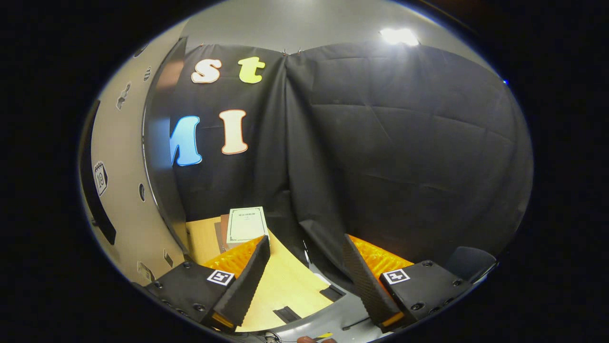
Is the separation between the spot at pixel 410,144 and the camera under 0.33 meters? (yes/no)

No.

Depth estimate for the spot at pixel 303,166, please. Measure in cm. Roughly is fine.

Approximately 83 centimeters.

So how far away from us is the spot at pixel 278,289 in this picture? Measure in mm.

Approximately 363 millimeters.

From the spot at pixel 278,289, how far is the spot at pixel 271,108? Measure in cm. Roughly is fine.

Approximately 105 centimeters.

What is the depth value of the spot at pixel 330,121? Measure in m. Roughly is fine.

Approximately 0.71 meters.

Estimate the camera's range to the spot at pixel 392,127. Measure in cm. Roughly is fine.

Approximately 54 centimeters.

